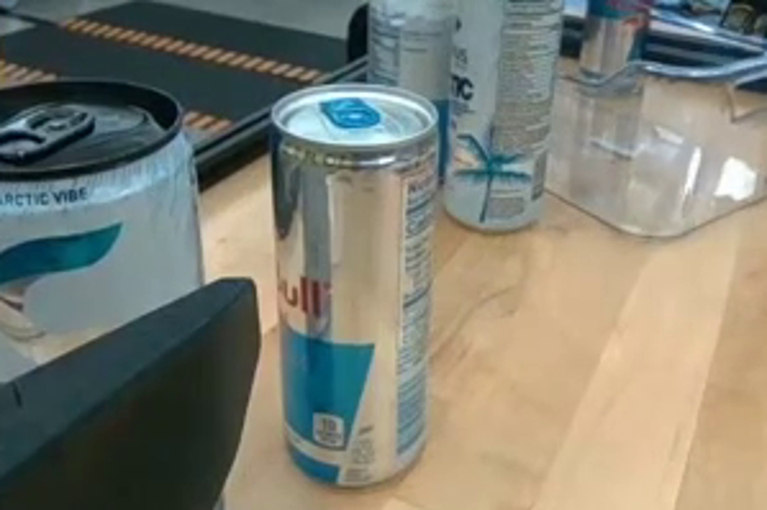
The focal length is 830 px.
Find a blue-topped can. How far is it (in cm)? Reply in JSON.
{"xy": [355, 280], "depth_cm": 25.9}
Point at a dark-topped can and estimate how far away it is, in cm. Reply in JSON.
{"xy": [62, 226], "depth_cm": 17.1}
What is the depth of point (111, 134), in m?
0.187
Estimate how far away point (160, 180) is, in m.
0.184
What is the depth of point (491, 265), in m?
0.445
